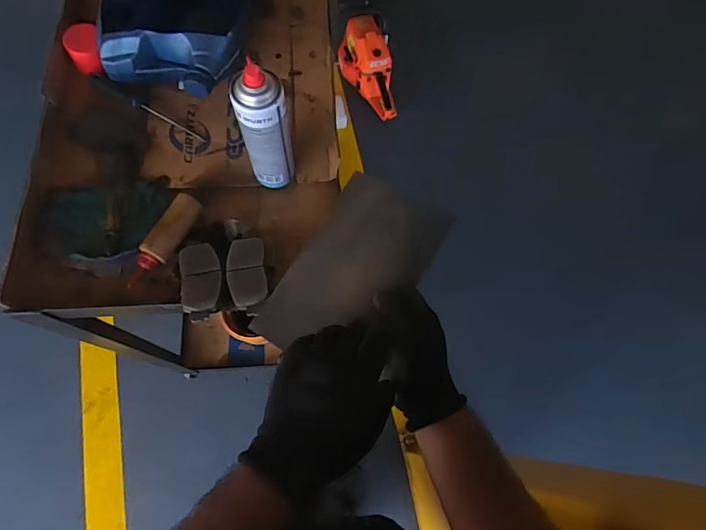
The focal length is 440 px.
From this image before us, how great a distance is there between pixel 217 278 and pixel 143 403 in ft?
3.170

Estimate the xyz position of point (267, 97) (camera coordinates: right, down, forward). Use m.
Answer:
(-0.106, -0.208, 0.543)

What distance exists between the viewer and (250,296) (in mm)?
606

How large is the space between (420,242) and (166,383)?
46.58 inches

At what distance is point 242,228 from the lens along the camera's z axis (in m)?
0.688

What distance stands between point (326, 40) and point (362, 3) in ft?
4.038

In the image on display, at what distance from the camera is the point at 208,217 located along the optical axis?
0.701m

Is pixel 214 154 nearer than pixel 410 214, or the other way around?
pixel 410 214

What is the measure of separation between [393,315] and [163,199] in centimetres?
45.3

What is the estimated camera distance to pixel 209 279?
0.620m

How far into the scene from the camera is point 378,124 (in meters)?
1.874

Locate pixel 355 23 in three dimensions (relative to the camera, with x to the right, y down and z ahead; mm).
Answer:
(10, -1052, 1909)

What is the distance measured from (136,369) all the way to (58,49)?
3.128ft

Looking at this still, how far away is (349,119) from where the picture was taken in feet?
5.878

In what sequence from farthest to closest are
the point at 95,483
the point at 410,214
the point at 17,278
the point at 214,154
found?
the point at 95,483
the point at 214,154
the point at 17,278
the point at 410,214

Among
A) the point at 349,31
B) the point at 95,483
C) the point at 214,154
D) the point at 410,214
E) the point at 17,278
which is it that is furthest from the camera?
the point at 349,31

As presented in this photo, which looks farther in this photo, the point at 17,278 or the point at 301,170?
the point at 301,170

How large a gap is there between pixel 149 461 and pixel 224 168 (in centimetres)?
105.5

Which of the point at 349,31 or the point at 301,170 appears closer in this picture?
the point at 301,170

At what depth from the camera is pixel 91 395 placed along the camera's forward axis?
4.492 ft

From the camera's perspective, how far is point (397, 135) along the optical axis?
1814 millimetres

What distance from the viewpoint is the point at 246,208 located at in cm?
71.4

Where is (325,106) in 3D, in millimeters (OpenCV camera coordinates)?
(-49, -283, 780)
